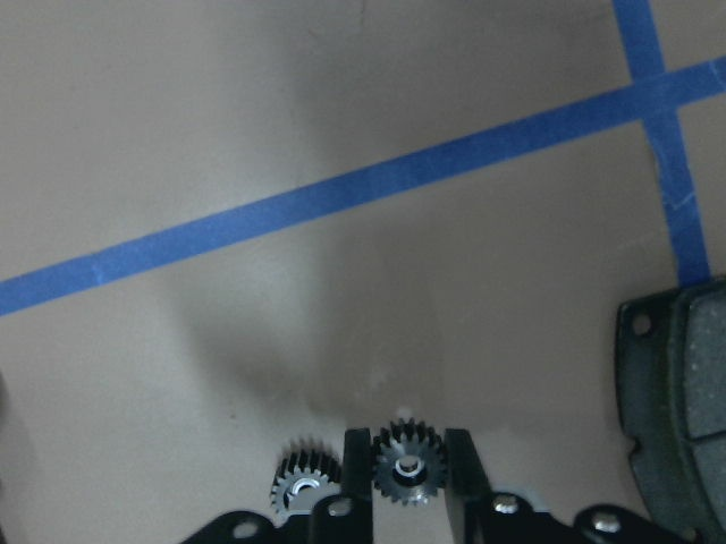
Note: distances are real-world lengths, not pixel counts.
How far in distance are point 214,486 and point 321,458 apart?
3.6cm

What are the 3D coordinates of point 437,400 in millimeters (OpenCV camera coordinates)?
(22, 39, 164)

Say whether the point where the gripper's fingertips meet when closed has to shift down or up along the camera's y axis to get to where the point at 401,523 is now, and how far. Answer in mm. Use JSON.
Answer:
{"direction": "down", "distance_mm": 23}

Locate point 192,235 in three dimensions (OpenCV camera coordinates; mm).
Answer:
(-51, -12, 155)

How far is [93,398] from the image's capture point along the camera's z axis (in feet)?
0.534

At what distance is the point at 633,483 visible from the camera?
168 millimetres

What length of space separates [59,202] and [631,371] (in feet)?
0.581

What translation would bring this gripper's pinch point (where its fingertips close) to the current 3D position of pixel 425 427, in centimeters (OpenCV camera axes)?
(0.5, -1.3, -0.8)

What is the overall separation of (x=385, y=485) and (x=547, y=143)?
10.9 centimetres

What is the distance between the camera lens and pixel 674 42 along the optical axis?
148 mm

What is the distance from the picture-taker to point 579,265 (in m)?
0.158

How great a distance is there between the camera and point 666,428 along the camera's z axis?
0.158m

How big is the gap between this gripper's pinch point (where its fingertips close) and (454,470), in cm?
2.7

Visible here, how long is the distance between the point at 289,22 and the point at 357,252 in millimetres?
67

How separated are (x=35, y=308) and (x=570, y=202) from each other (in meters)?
0.163

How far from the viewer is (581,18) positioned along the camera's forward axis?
0.483 feet

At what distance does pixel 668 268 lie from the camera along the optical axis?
15.8cm

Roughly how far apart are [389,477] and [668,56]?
143 mm

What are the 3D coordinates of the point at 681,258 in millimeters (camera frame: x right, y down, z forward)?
(94, -5, 158)

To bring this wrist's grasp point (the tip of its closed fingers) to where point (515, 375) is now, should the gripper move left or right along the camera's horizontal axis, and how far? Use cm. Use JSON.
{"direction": "right", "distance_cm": 3.4}

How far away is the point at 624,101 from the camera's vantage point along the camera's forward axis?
15.1cm

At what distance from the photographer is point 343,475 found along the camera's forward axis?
0.426 ft
